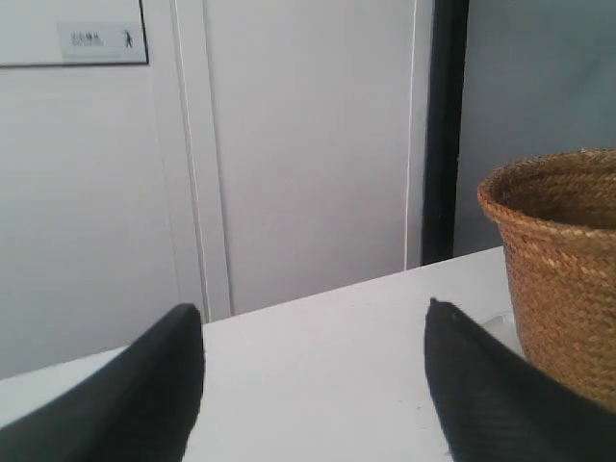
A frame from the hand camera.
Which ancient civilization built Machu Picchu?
Machu Picchu was built by the Inca in the 15th century.

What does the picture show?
A brown woven basket sits at the right of a white surface, with pale upright panels behind it and two blurry dark gripper fingers in the foreground.

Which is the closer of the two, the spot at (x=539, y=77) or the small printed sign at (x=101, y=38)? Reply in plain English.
Checking the spot at (x=539, y=77) against the small printed sign at (x=101, y=38), the one with less depth is the small printed sign.

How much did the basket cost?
I can't tell the basket's price from the photo.

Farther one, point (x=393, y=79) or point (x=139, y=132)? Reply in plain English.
For point (x=393, y=79) versus point (x=139, y=132), the deeper object is point (x=393, y=79).

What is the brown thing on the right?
It looks like a woven basket.

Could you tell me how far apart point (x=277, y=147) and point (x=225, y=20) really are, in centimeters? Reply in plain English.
Measured point to point, point (x=277, y=147) and point (x=225, y=20) are 26.4 centimeters apart.

